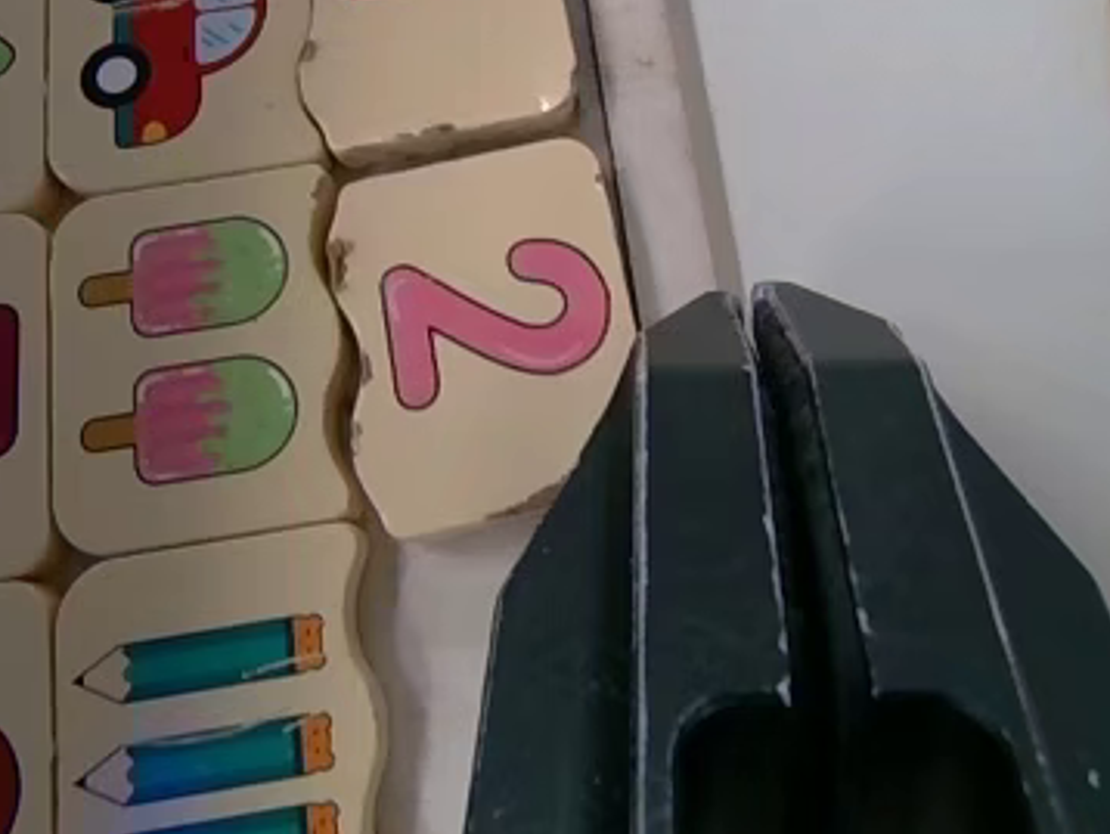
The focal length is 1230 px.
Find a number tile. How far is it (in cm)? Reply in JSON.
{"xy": [482, 289], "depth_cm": 11.9}
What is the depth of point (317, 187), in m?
0.123
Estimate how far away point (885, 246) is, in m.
0.125
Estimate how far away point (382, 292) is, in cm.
11.9
